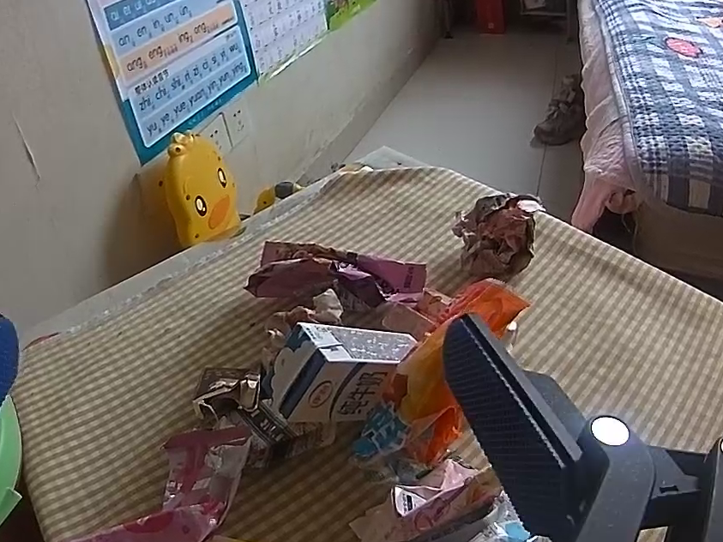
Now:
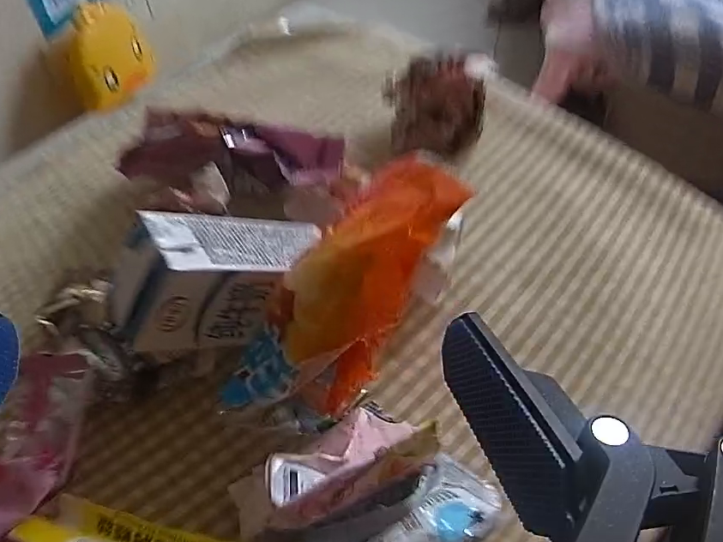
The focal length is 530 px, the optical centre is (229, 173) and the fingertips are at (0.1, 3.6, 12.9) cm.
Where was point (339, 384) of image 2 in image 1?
[436, 439]
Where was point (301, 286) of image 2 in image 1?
[411, 371]
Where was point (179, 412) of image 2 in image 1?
[305, 475]
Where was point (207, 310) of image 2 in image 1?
[342, 392]
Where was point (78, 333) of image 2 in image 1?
[225, 414]
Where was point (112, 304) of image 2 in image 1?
[267, 389]
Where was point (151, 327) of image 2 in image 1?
[304, 404]
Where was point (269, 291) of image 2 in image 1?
[384, 378]
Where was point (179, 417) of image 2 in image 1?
[305, 478]
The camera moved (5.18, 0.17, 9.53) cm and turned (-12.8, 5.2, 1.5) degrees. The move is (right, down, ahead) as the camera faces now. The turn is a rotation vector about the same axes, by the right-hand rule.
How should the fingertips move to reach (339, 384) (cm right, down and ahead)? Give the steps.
In image 1: (436, 439)
Lens distortion: too large to triangulate
Depth ≈ 19.9 cm
Right of the camera ≈ 4.4 cm
Down from the camera ≈ 8.5 cm
From the fingertips = (right, down, depth) - fingertips = (4.4, 8.5, 19.9) - (0.1, 3.6, 12.9) = (4.3, 4.9, 7.0) cm
Between the fingers? no
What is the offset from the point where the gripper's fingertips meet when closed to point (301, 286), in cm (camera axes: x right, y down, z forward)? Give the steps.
In image 1: (411, 371)
Lens distortion: too large to triangulate
Depth ≈ 20.6 cm
Right of the camera = (x - centre x) × depth / focal length = (301 - 229) × 20.6 / 530 = 2.8 cm
Down from the camera = (y - centre y) × depth / focal length = (286 - 173) × 20.6 / 530 = 4.4 cm
From the fingertips = (right, down, depth) - fingertips = (2.8, 4.4, 20.6) - (0.1, 3.6, 12.9) = (2.7, 0.8, 7.7) cm
Between the fingers? no
